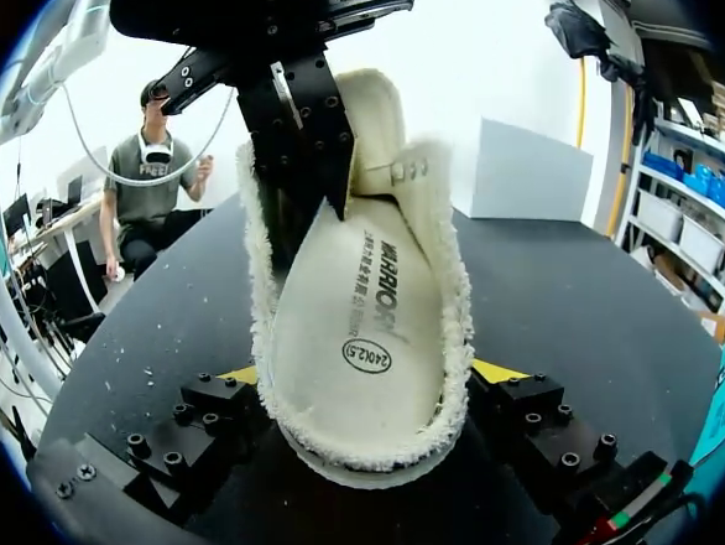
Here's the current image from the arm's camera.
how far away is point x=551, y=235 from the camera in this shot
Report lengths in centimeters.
29.7 cm
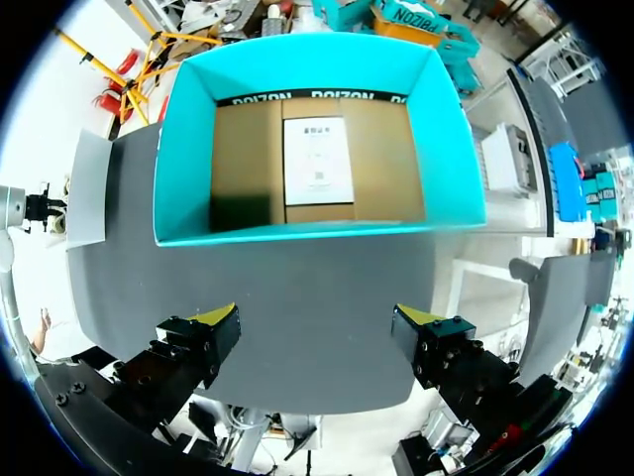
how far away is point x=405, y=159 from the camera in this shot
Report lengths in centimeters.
34.6 cm
